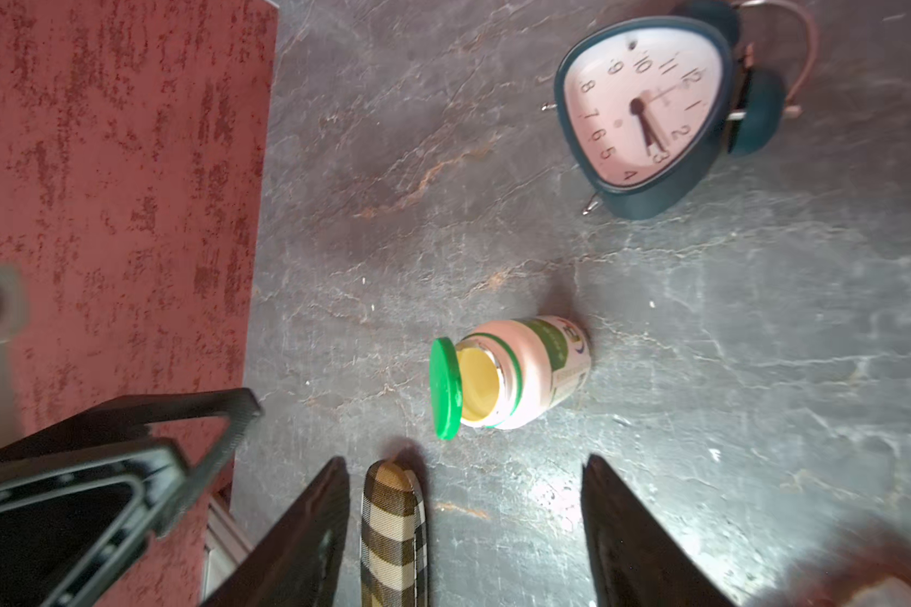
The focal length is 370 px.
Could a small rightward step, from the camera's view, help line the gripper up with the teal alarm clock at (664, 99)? yes
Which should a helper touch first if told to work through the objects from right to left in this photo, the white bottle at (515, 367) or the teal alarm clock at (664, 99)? the teal alarm clock
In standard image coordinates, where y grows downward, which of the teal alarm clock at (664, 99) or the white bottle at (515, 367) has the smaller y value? the teal alarm clock
